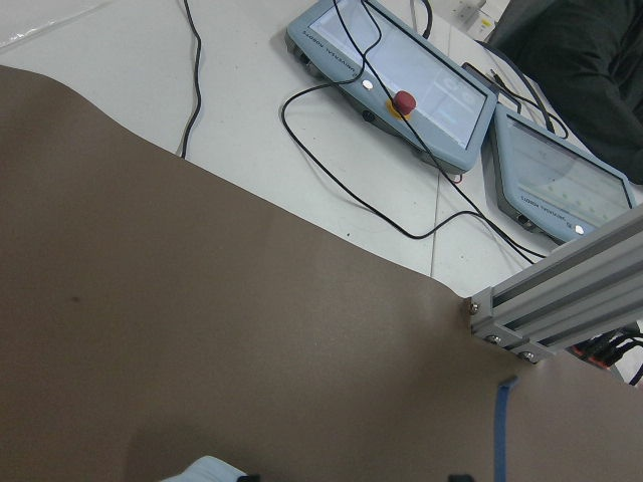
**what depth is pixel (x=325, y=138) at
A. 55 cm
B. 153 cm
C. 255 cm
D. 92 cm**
A

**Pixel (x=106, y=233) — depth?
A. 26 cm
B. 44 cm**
A

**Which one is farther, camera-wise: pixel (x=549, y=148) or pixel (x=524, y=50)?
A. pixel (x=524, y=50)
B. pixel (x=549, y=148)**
A

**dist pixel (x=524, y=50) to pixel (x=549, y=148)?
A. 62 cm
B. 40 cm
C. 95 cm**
B

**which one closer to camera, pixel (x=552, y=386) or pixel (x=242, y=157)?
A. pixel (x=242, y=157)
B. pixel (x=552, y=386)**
B

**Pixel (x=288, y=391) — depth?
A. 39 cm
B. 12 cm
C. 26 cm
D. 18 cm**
C

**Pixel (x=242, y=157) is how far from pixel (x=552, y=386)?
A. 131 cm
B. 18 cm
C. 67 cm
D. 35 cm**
D

